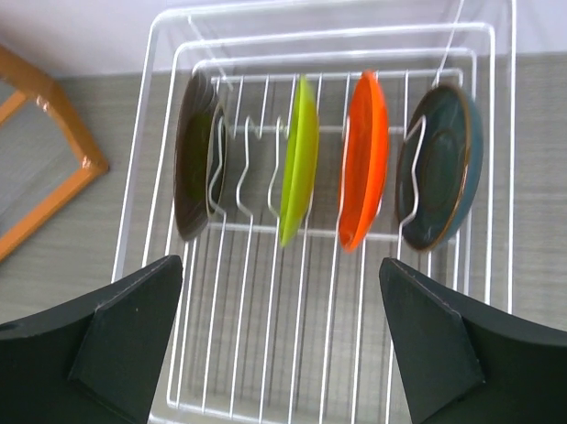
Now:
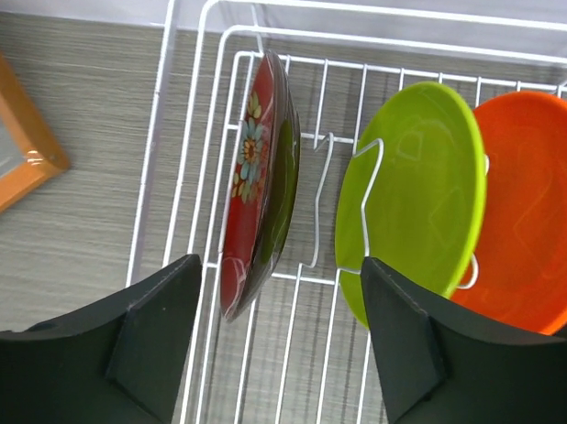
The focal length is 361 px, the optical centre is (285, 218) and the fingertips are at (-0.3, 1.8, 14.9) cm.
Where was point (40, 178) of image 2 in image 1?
[89, 176]
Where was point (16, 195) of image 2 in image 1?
[74, 189]
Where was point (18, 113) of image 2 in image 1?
[77, 135]
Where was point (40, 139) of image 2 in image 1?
[90, 152]
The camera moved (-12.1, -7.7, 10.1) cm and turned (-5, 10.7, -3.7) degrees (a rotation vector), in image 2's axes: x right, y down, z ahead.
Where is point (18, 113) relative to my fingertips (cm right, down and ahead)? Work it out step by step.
Match in image 1: (77, 135)
Lens distortion: small
Without the rotation = (77, 135) rotated by (5, -10.7, 3.7) degrees = (-25, 68)
Parallax in y = 68 − 113 = -45 px
Pixels from centre = 68 − 218 = -150 px
Depth = (focal length × move down − pixels from centre × move ahead) ÷ parallax = (361 × (-7.7) − (-150) × 10.1) ÷ (-45) = (-2779.7 − (-1515)) ÷ (-45) = -1264.7 ÷ (-45) = 28.1 cm
Right of the camera ≈ -21.1 cm
Down from the camera ≈ -8.3 cm
From the fingertips = (right, down, depth) − fingertips = (-21.1, -8.3, 28.1) − (-0.3, 1.8, 14.9) = (-20.8, -10.1, 13.2) cm
Between the fingers? no
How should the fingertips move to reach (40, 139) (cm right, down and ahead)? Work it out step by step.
Match in image 1: (90, 152)
Lens distortion: small
Without the rotation = (90, 152) rotated by (5, -10.7, 3.7) degrees = (-8, 91)
Parallax in x = -8 − 40 = -48 px
Pixels from centre = -8 − 285 = -293 px
Depth = (focal length × move right − pixels from centre × move ahead) ÷ parallax = (361 × (-12.1) − (-293) × 10.1) ÷ (-48) = (-4368.1 − (-2959.3)) ÷ (-48) = -1408.8 ÷ (-48) = 29.3 cm
Right of the camera ≈ -20.2 cm
Down from the camera ≈ -6.5 cm
From the fingertips = (right, down, depth) − fingertips = (-20.2, -6.5, 29.3) − (-0.3, 1.8, 14.9) = (-19.9, -8.3, 14.4) cm
Between the fingers? no
